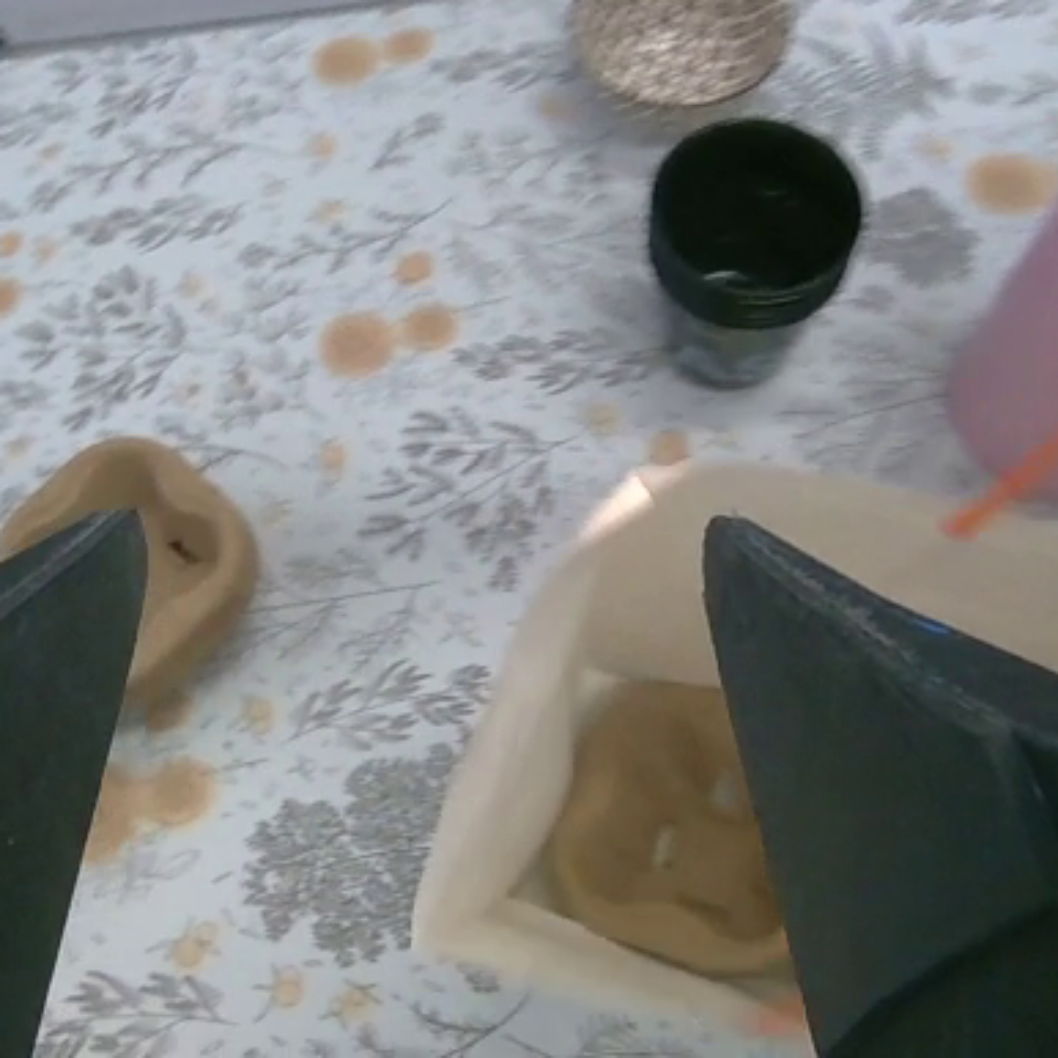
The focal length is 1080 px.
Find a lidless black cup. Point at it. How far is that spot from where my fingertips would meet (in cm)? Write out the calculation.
Where the fingertips would meet: at (420, 540), depth ≈ 14.9 cm
Lidless black cup: at (760, 209), depth ≈ 49.5 cm
Forward = object depth - fingertip depth = 49.5 - 14.9 = 34.6 cm
Right of the fingertips ≈ 15.4 cm
Down from the fingertips ≈ -11.1 cm
Total distance = √(forward² + right² + down²) = √(34.6² + 15.4² + (-11.1)²) = 39.5 cm
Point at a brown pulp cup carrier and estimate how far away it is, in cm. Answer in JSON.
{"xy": [198, 535], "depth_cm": 49.2}
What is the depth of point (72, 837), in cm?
12.2
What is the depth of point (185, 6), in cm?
71.7
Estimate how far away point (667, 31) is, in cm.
62.0
